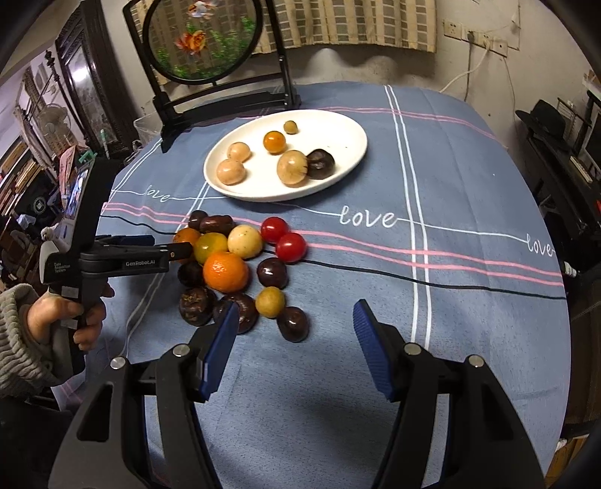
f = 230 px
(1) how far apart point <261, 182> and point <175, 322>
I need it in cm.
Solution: 21.9 centimeters
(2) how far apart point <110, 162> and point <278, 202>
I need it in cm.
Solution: 20.9 centimeters
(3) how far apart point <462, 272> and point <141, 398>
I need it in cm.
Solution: 26.0 centimeters
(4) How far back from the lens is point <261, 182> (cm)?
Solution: 32.1 centimeters
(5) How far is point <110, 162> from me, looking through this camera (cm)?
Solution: 14.0 centimeters
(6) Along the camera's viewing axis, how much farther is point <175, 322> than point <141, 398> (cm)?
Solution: 16.4 centimeters
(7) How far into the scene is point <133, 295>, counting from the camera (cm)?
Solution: 25.1 centimeters
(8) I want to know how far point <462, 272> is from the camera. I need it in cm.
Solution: 18.7 centimeters
